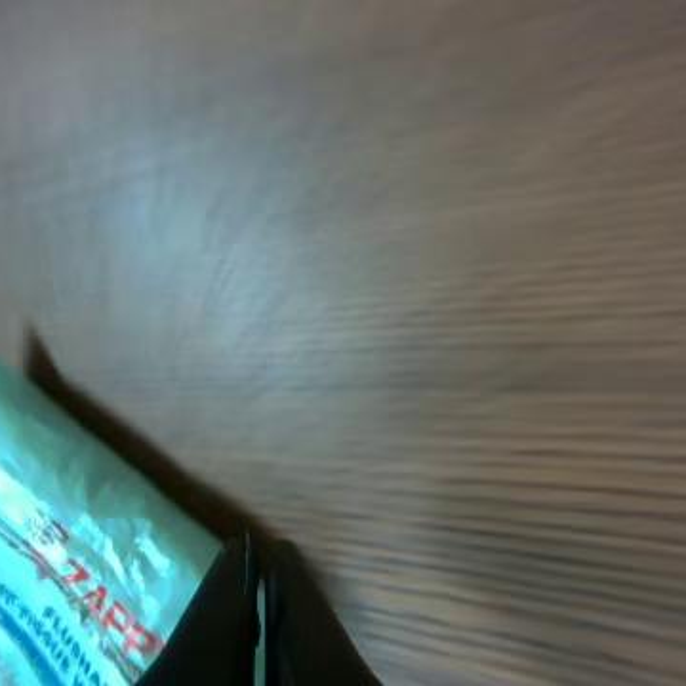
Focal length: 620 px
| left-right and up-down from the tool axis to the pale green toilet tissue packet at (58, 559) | 4 cm to the left; 3 cm down |
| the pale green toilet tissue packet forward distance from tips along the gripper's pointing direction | 3 cm |
